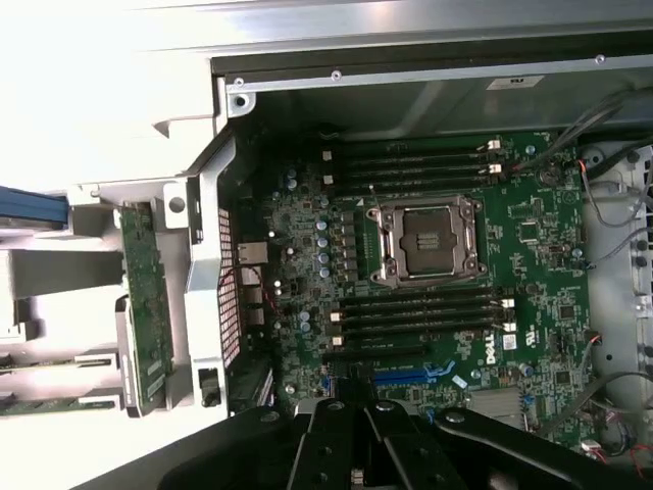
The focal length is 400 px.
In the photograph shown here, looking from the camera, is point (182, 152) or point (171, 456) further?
point (182, 152)

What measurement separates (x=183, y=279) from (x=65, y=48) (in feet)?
0.69

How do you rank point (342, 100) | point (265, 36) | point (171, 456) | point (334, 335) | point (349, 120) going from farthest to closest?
point (334, 335) > point (349, 120) > point (342, 100) > point (265, 36) > point (171, 456)

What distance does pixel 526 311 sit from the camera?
1.172 ft

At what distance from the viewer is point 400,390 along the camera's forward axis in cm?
35.6

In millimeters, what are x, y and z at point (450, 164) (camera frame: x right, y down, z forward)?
(110, -75, 354)

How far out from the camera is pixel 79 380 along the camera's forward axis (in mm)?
360

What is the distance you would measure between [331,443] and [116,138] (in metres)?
0.21

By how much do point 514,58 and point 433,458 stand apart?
0.678 feet

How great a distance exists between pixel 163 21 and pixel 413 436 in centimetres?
21.0

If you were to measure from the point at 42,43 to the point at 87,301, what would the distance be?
0.764 ft

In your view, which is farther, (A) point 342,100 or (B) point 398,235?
(B) point 398,235

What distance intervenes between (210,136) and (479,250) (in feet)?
0.83

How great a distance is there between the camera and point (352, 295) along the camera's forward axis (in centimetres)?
35.5

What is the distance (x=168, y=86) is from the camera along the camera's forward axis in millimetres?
204

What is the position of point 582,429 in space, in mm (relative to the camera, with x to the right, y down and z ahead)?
(232, 162, 359)

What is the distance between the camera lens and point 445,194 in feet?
1.17

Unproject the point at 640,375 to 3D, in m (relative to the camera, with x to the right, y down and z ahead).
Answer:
(0.289, 0.115, 0.365)

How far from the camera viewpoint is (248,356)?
0.33 metres

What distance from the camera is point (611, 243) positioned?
372 mm

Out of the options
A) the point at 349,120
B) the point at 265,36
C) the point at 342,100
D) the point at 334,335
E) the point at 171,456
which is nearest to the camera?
the point at 171,456

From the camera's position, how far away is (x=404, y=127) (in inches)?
13.16

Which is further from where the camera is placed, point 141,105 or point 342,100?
point 342,100
